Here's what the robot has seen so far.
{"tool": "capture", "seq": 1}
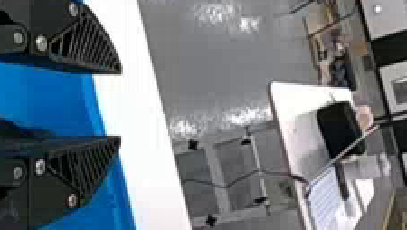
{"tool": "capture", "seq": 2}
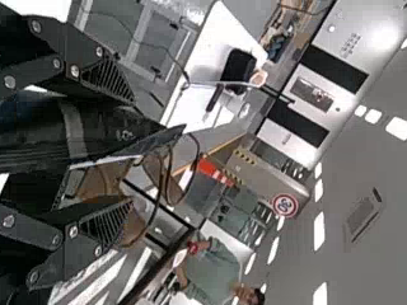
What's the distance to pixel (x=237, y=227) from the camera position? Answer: Roughly 33.8ft.
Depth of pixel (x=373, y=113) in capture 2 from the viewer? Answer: Roughly 21.2ft.
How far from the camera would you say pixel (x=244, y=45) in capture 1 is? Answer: Roughly 9.5ft.
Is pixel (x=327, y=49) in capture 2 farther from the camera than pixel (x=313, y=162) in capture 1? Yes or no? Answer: Yes.
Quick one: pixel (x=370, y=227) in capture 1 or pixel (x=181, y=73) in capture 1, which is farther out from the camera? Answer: Pixel (x=370, y=227) in capture 1.
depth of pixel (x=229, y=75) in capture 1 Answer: Roughly 8.4ft.
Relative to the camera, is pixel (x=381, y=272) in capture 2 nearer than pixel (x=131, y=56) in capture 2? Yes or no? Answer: No.
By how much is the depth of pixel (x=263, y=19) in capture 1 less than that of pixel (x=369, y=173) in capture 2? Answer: 3.9ft.
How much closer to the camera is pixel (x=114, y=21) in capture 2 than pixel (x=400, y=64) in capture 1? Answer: 22.9ft.
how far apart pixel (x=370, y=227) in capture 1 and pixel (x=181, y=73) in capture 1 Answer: Roughly 15.4ft.
